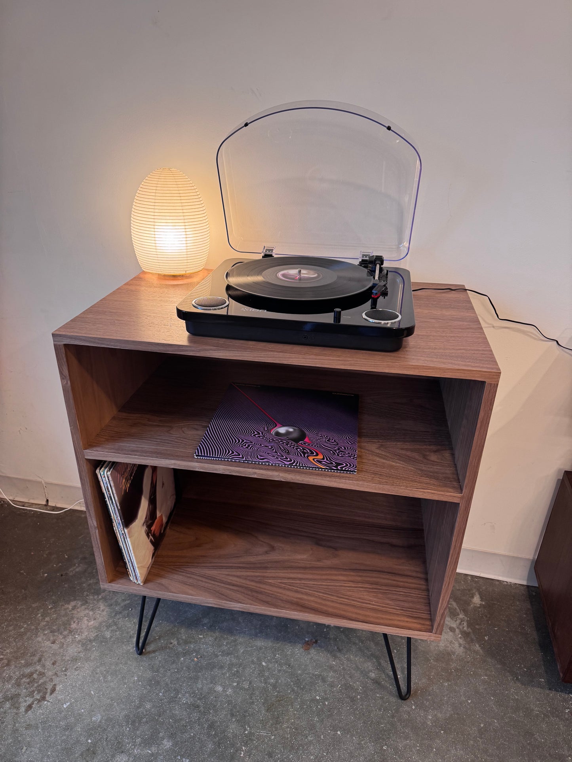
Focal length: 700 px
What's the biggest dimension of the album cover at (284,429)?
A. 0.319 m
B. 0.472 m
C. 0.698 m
A.
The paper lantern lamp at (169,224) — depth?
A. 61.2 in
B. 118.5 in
A.
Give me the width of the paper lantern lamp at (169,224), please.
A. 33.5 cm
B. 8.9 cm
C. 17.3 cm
C.
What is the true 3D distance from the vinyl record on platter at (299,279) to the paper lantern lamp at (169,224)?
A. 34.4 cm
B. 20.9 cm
A.
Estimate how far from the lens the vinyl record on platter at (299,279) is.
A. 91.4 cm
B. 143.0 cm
B.
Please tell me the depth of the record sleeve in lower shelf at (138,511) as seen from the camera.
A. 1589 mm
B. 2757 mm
A.
